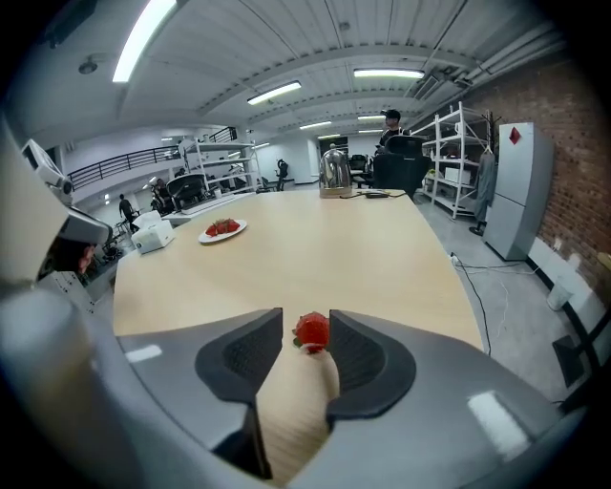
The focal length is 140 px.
The straight-line distance between the surface at (259, 113) and the surface at (431, 196) is 527 cm.
Seen from the camera, the surface at (279, 267) lies at a depth of 23 cm.
The surface at (431, 196) sits 269 cm from the camera.
